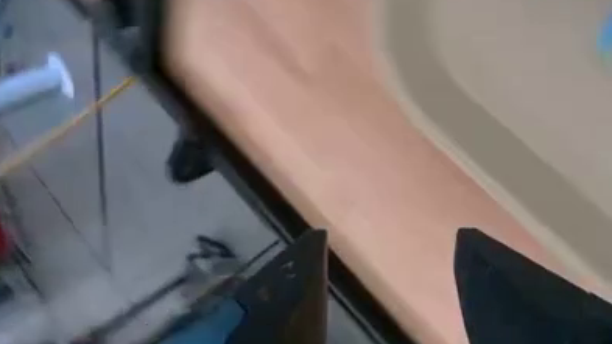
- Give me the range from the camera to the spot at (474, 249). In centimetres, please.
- approximately 8.9 centimetres
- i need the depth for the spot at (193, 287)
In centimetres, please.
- approximately 290.4 centimetres
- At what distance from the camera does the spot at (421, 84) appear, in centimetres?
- approximately 25.2 centimetres
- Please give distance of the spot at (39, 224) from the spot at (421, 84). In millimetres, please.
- approximately 4801 millimetres
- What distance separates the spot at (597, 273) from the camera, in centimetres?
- approximately 21.9 centimetres
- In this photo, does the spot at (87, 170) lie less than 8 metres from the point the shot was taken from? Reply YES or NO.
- YES
